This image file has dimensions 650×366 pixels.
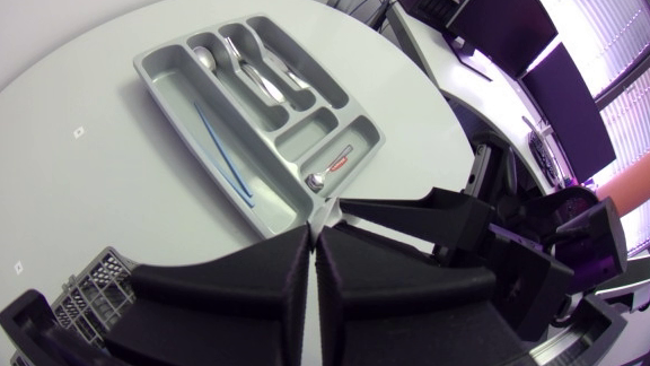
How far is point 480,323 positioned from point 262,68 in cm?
46.9

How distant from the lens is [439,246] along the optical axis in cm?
16.3

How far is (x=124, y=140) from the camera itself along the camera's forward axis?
27.9cm

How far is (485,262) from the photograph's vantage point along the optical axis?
0.124 m

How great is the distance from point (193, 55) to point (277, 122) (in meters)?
0.171

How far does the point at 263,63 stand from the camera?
0.413 meters

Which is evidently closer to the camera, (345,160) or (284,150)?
(284,150)

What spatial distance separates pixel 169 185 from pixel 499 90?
151.1cm

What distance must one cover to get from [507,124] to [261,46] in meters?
1.103

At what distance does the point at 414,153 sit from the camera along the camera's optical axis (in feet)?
1.726

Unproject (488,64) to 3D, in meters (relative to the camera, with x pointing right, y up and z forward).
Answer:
(1.007, 0.688, 1.205)

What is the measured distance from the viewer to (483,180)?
141mm

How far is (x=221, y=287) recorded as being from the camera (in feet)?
0.126

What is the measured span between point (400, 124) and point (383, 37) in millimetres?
362

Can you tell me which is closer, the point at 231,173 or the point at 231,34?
the point at 231,173

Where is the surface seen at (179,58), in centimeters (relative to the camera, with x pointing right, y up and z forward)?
(-23.5, 19.9, 33.0)

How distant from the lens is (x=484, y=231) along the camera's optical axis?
12.7 centimetres

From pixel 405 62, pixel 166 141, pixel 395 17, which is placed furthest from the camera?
pixel 395 17

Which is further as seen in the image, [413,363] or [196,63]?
[196,63]

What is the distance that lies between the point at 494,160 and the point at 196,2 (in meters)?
0.653

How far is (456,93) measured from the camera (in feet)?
2.556

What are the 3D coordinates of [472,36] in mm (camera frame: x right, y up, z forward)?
(654, 615, 844)

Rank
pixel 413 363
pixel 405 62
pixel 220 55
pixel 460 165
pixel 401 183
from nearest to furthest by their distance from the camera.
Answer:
pixel 413 363
pixel 220 55
pixel 401 183
pixel 460 165
pixel 405 62
